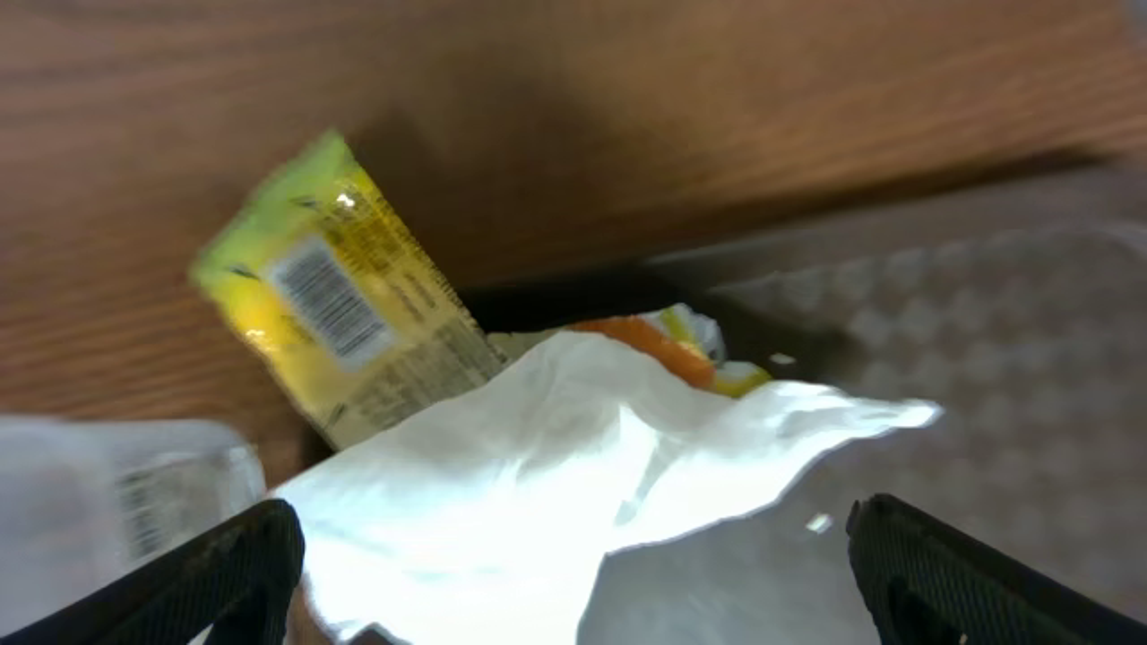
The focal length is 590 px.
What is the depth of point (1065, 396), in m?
0.18
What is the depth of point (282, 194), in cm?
13.2
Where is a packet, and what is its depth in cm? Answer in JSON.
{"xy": [316, 275], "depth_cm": 13.3}
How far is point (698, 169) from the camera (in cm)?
18.7
